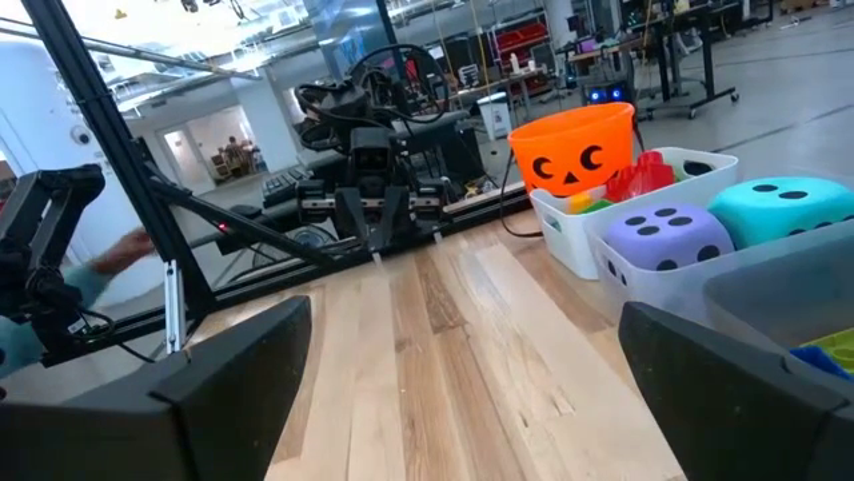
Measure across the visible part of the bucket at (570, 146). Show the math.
True span ~ 15.5 cm
Opposite edges: (519, 167), (632, 135)
Span in pixels = sqrt((632 - 519)**2 + (167 - 135)**2) = 117 px
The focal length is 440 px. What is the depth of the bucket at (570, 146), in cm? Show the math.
Distance from the camera = focal length * true span / span in pixels = 440 * 15.5 / 117 = 58.3 cm
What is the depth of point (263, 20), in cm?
447.8
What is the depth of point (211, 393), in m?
0.066
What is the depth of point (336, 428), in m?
0.376
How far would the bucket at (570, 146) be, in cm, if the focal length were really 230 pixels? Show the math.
Distance from the camera = focal length * true span / span in pixels = 230 * 15.5 / 117 = 30.5 cm
